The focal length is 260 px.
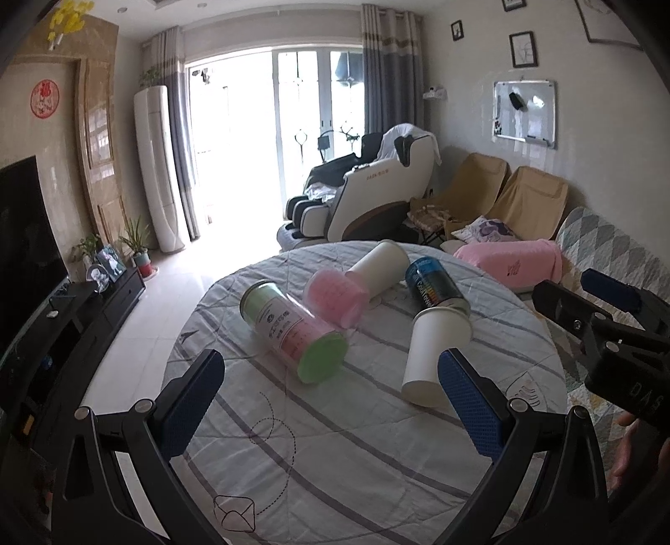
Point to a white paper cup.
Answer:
(436, 356)

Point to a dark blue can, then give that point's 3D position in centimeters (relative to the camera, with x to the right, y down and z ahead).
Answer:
(436, 284), at (14.0, 1.1, 31.8)

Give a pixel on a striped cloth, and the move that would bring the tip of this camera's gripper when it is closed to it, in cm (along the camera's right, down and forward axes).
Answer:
(335, 440), offset (0.5, 11.6, 7.2)

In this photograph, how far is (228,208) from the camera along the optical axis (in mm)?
2974

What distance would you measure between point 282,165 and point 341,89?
1123 millimetres

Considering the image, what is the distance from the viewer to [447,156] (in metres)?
2.13

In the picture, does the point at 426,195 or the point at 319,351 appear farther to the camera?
the point at 426,195

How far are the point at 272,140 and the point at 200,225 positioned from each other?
1.27 metres

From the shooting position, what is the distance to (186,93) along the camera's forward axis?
191.0 centimetres

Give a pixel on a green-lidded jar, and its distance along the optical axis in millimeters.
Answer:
(293, 331), 250 millimeters

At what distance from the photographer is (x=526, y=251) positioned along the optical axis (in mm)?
838

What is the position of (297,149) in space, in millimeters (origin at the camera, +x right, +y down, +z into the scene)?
(-363, -1417, 2635)

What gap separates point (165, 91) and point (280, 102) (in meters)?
1.27

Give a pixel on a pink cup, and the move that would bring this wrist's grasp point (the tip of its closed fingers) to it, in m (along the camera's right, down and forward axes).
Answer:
(337, 297), offset (0.010, -0.008, 0.191)

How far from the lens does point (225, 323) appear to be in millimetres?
344

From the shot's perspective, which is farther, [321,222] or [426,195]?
[426,195]

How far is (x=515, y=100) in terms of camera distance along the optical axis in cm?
104.6

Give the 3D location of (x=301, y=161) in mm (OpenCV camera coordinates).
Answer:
(-313, -1287, 2698)

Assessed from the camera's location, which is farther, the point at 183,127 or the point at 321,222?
the point at 183,127

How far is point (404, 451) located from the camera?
18.5 cm

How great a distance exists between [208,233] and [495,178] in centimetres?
281.3

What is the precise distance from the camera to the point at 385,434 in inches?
8.04
